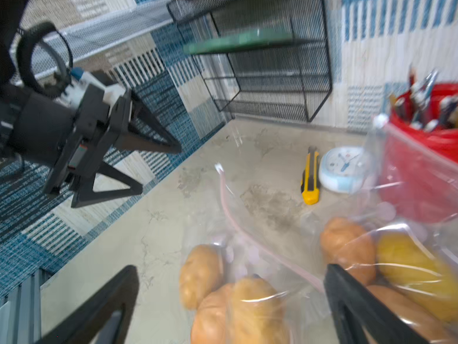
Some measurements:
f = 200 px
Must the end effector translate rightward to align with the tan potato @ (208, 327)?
no
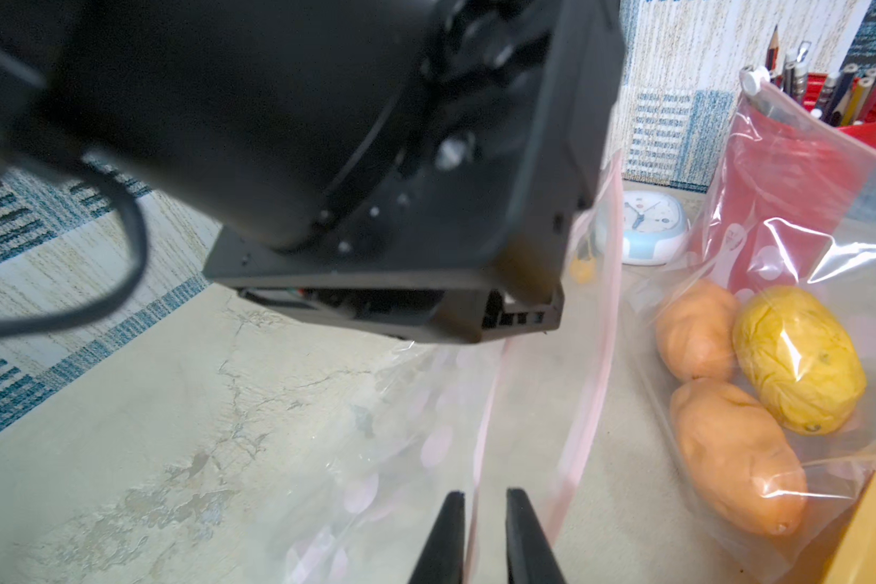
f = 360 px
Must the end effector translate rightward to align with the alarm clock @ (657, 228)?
yes
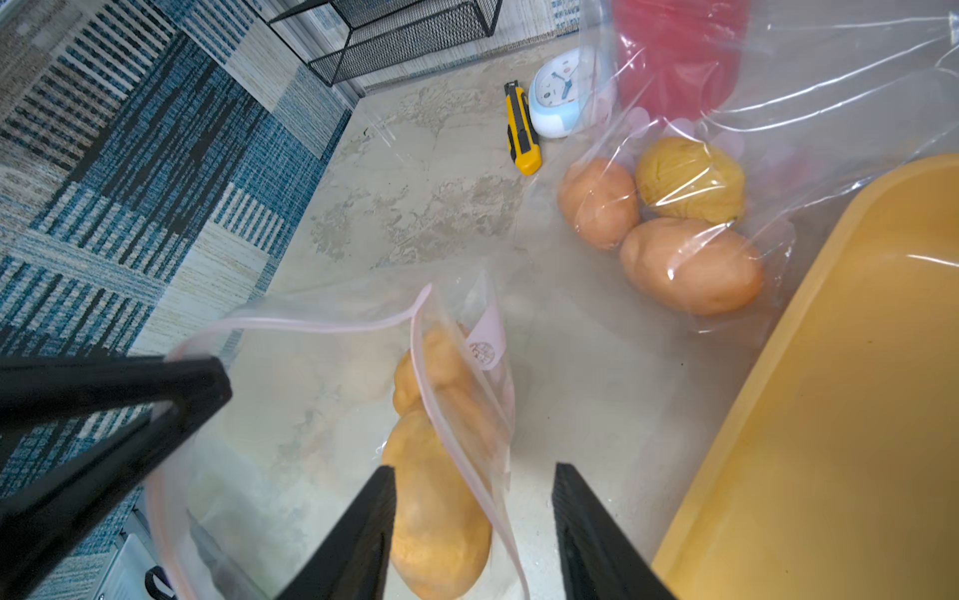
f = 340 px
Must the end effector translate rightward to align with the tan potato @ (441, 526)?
no
